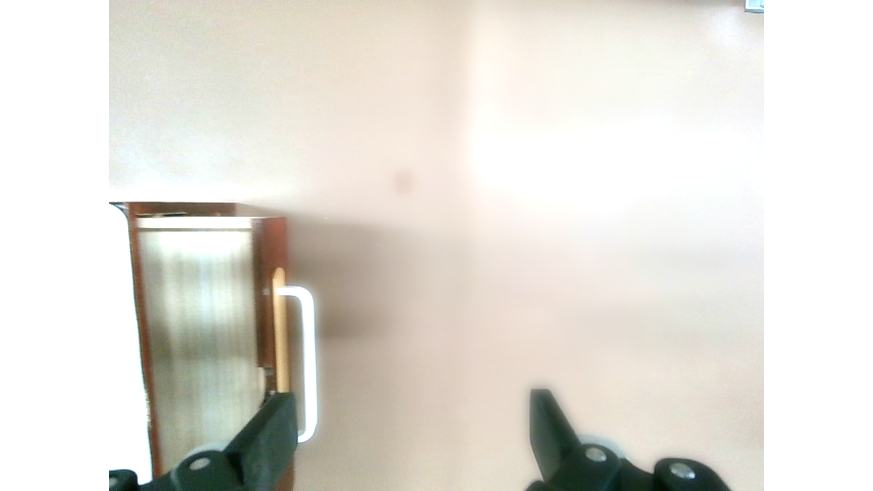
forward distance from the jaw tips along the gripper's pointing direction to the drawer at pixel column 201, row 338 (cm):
25.1
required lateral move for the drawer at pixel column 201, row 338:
left
